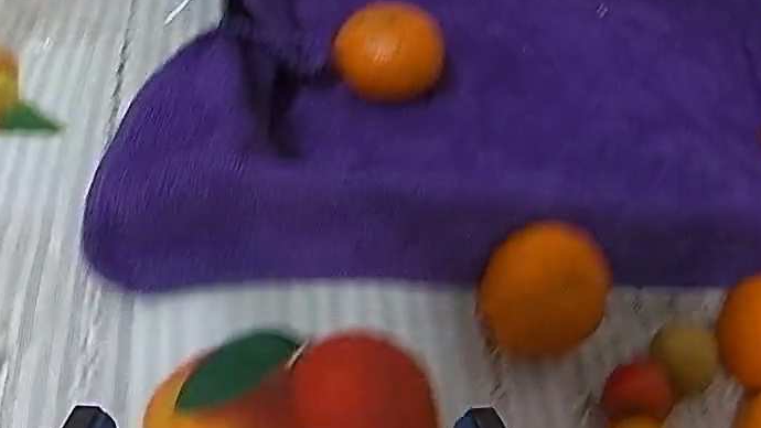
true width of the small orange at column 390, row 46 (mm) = 43
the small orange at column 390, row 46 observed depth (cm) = 24
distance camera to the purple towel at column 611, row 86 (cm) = 29
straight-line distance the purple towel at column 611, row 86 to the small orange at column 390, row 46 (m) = 0.13
